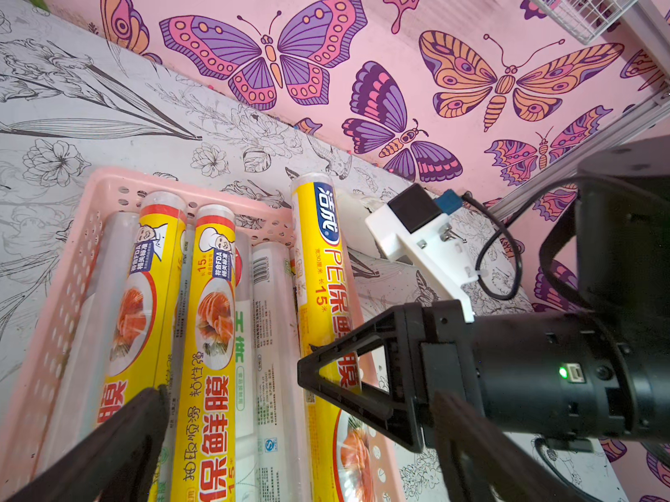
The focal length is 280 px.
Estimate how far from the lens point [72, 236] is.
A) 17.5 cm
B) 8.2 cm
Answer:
A
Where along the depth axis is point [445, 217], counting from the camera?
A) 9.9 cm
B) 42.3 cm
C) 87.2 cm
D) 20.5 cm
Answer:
D
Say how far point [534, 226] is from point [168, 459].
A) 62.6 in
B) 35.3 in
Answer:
B
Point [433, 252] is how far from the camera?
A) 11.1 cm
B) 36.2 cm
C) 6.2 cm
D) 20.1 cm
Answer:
D
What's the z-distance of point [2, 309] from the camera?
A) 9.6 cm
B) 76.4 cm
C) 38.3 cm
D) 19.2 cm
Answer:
D
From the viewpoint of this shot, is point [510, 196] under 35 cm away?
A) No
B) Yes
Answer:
A
